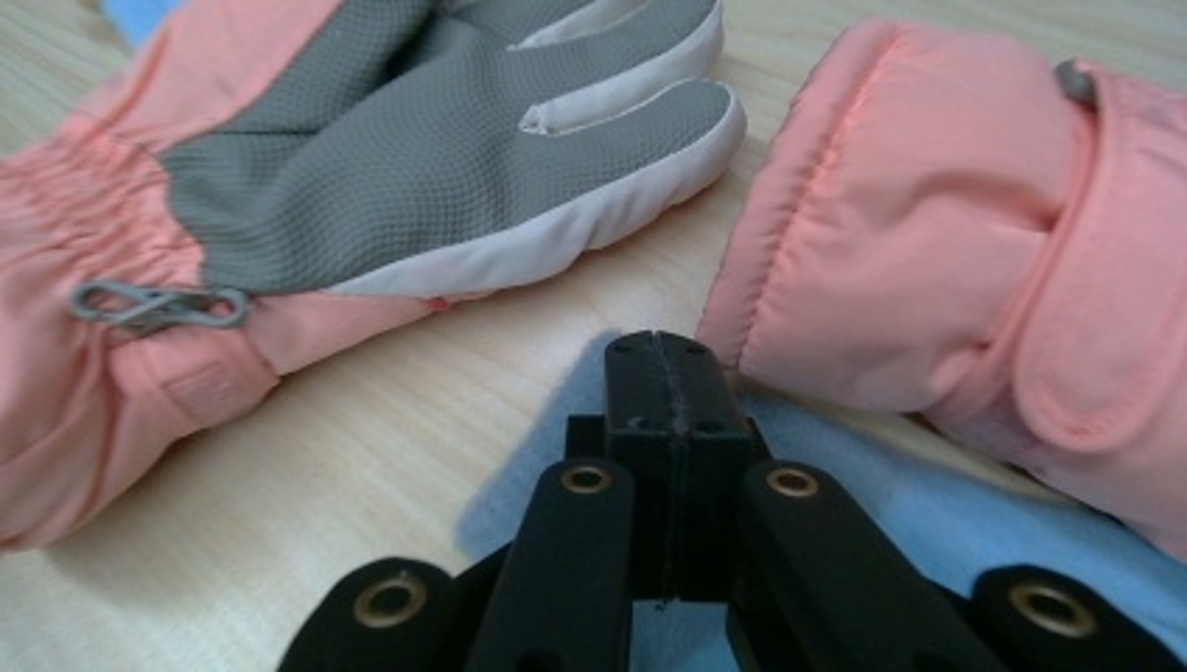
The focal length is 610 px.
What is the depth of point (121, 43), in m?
0.206
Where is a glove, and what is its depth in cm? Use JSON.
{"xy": [950, 287], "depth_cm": 9.6}
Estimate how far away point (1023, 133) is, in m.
0.097
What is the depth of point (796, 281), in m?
0.102
